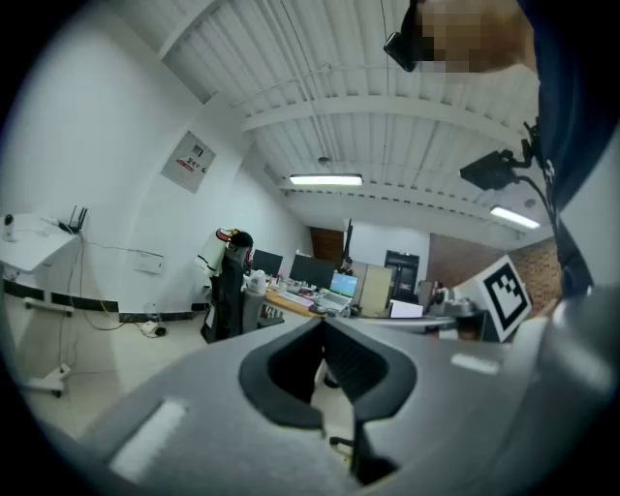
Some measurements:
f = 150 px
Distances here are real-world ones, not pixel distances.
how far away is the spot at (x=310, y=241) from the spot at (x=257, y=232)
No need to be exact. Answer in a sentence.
Taking depth into account, the spot at (x=257, y=232) and the spot at (x=310, y=241) are 6 ft apart.
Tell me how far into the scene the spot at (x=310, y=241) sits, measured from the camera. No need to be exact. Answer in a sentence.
The spot at (x=310, y=241) has a depth from the camera of 13 ft.
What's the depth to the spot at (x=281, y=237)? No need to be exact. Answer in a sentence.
The spot at (x=281, y=237) is at a depth of 9 ft.
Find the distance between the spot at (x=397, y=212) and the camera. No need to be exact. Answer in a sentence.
The distance from the camera to the spot at (x=397, y=212) is 9 ft.
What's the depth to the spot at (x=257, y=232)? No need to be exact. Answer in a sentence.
The spot at (x=257, y=232) appears at a camera distance of 7 ft.
